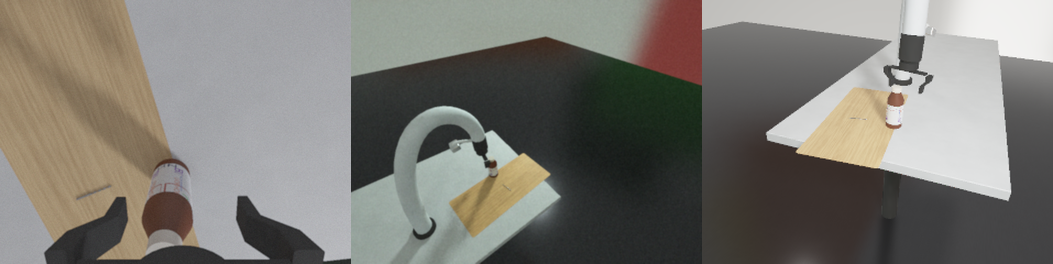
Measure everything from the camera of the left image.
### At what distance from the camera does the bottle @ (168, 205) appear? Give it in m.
0.19 m.

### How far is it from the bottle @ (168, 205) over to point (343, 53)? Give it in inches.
10 in.

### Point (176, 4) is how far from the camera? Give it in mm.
224 mm.

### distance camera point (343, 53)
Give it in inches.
9 in.

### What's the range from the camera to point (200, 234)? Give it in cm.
32 cm.

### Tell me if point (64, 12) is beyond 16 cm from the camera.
Yep.

